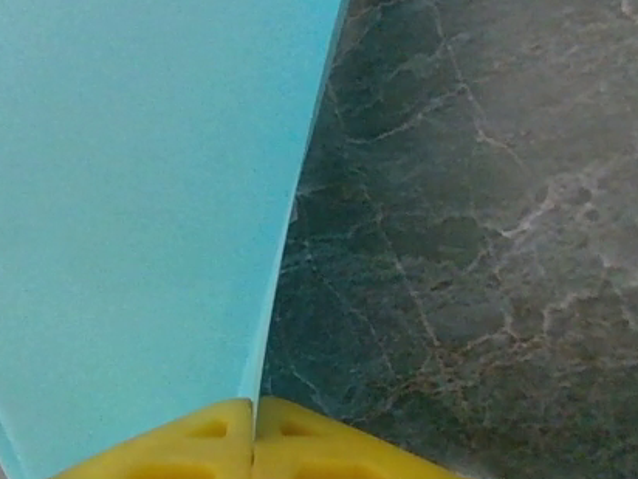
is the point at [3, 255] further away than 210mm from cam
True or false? False
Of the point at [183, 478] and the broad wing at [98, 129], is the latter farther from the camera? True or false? True
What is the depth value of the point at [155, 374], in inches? That's 4.9in.
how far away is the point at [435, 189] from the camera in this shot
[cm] Depth: 9.5cm.
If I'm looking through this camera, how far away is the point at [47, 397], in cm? Roughly 12.6cm from the viewpoint.
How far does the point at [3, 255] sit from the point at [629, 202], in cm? It comes to 11.3cm.
